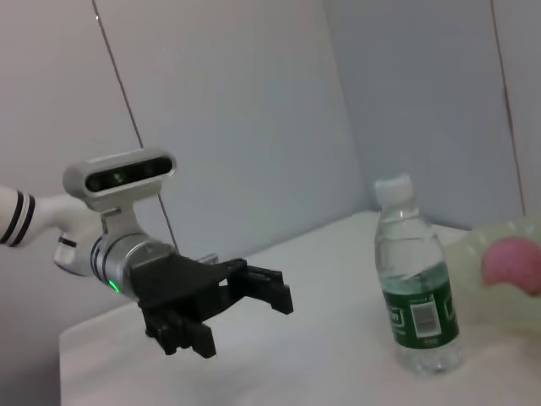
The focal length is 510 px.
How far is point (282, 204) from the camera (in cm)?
96.1
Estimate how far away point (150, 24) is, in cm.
82.6
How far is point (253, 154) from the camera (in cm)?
92.4
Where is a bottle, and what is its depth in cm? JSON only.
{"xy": [419, 292], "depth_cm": 43.9}
